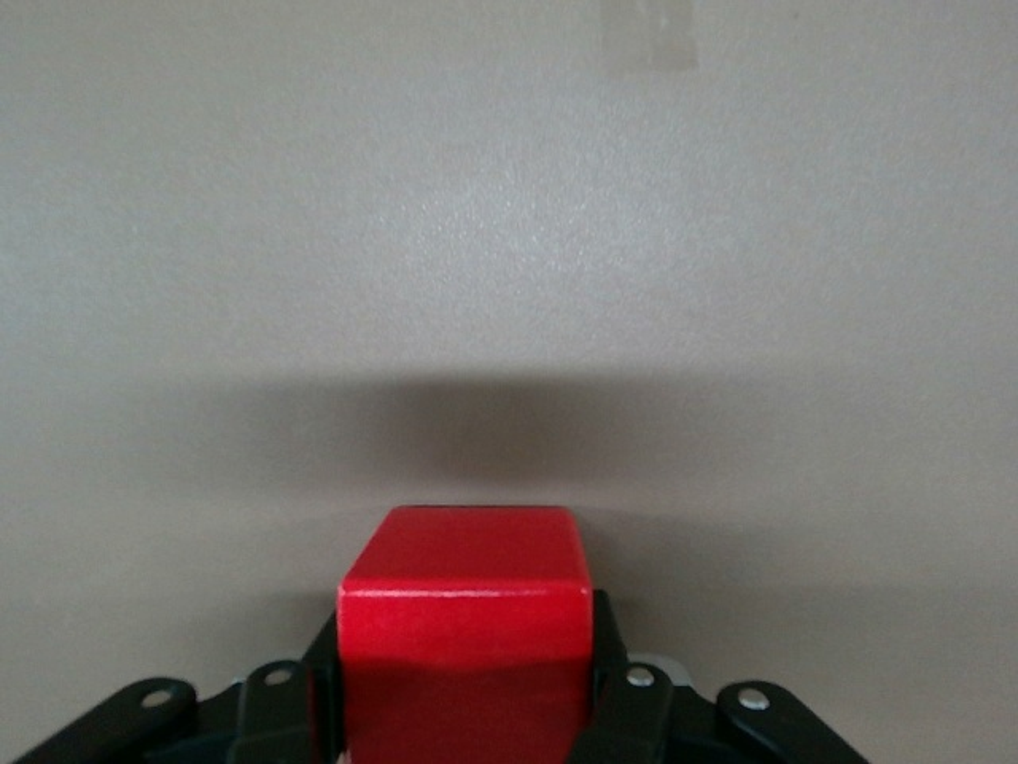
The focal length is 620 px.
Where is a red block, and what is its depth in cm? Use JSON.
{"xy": [465, 608], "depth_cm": 11.8}
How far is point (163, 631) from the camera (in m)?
0.171
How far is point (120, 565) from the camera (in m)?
0.170
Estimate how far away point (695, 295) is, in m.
0.161
